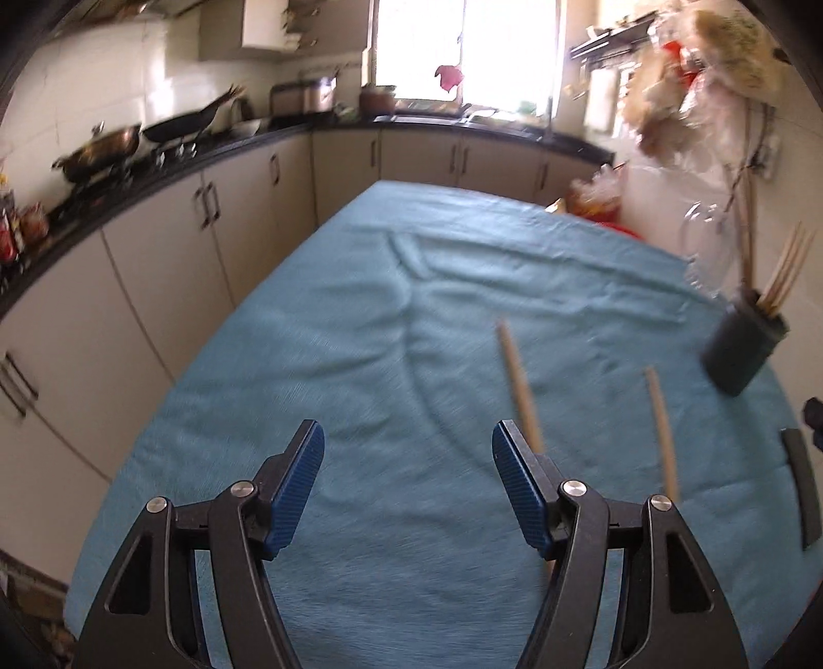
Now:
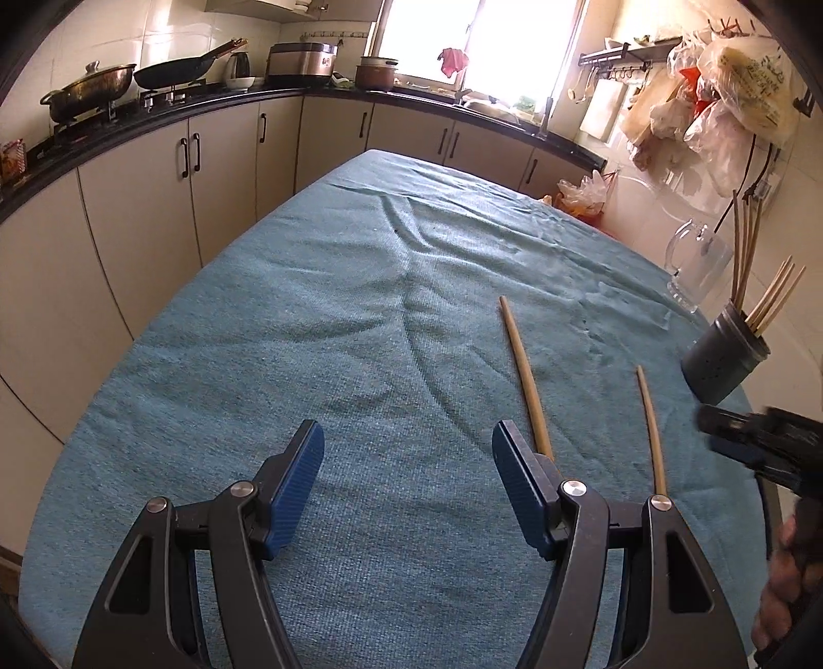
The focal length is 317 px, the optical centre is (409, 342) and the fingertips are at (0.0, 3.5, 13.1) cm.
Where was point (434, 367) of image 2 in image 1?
[432, 392]
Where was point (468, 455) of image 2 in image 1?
[462, 470]
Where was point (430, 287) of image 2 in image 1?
[430, 317]
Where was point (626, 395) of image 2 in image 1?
[634, 397]
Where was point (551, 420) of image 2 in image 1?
[550, 431]
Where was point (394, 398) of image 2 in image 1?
[393, 424]
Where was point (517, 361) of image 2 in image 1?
[514, 378]
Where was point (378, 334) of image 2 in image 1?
[380, 367]
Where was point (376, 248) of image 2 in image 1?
[378, 286]
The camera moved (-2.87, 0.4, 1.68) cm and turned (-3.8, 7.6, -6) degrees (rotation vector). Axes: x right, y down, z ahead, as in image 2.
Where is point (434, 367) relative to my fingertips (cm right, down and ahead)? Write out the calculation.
Same point in image 1: (432, 392)
Lens distortion: small
Corrected for the turn = (432, 392) rotated by (3.8, -7.6, 6) degrees = (386, 371)
Shift in x = 386 − 434 = -48 px
Pixels from centre = 386 − 409 = -23 px
Depth = (focal length × move right − pixels from centre × move ahead) / shift = (317 × (-2.87) − (-23) × 1.68) / (-48) = (-909.79 − (-38.64)) / (-48) = -871.15 / (-48) = 18.1 cm
Right of the camera = (x − centre x) × depth / focal length = (434 − 409) × 18.1 / 317 = 1.4 cm
Down from the camera = (y − centre y) × depth / focal length = (367 − 342) × 18.1 / 317 = 1.4 cm
Offset = (right, down, depth) − fingertips = (1.4, 1.4, 18.1) − (0.0, 3.5, 13.1) = (1.4, -2.1, 5.0) cm
Is that point where the fingertips would close? no
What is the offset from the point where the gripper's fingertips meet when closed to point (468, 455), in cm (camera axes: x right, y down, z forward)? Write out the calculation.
Same point in image 1: (462, 470)
Lens distortion: small
Corrected for the turn = (462, 470) rotated by (3.8, -7.6, 6) degrees = (407, 447)
Shift in x = 407 − 468 = -61 px
Pixels from centre = 407 − 409 = -2 px
Depth = (focal length × move right − pixels from centre × move ahead) / shift = (317 × (-2.87) − (-2) × 1.68) / (-61) = (-909.79 − (-3.36)) / (-61) = -906.43 / (-61) = 14.9 cm
Right of the camera ≈ 3.0 cm
Down from the camera ≈ 5.6 cm
Offset = (right, down, depth) − fingertips = (3.0, 5.6, 14.9) − (0.0, 3.5, 13.1) = (3.0, 2.1, 1.8) cm
Is that point where the fingertips would close? no
